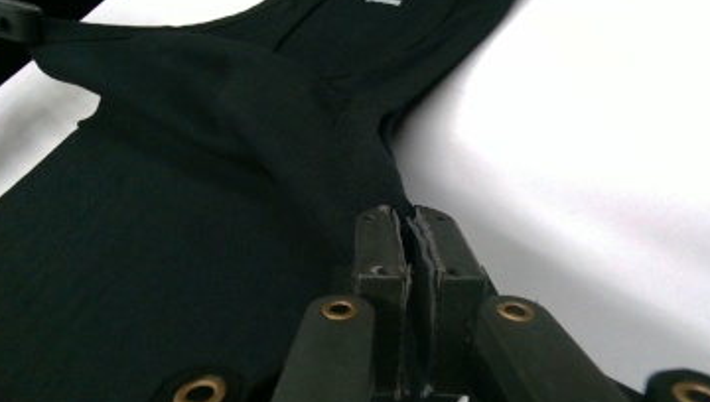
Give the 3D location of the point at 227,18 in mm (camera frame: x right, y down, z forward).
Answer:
(-109, -157, 371)

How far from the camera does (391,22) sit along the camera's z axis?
28.3 centimetres

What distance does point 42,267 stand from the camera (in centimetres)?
27.6

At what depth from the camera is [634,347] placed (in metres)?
0.137

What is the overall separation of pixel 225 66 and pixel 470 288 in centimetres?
22.0

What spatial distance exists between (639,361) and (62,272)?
0.302m

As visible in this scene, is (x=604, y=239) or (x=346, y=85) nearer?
(x=604, y=239)

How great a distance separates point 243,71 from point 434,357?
0.207 metres

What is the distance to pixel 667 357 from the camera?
13.2cm

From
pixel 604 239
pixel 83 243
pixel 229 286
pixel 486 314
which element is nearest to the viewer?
pixel 486 314

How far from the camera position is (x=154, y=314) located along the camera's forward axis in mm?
218

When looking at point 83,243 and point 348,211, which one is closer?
point 348,211

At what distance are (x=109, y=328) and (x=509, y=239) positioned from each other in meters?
0.206

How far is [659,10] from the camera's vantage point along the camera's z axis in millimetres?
209

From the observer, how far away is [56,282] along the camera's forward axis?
0.862 ft

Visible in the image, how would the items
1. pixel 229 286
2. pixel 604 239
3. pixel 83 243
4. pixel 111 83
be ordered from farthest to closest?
pixel 111 83, pixel 83 243, pixel 229 286, pixel 604 239

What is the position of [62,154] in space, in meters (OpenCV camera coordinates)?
(-0.236, -0.037, 0.346)

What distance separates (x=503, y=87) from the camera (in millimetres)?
218

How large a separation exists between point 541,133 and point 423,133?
5.7 centimetres

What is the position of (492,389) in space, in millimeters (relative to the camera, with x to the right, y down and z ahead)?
(19, 26, 59)

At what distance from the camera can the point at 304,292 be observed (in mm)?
191

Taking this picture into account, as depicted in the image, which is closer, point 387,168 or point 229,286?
point 387,168
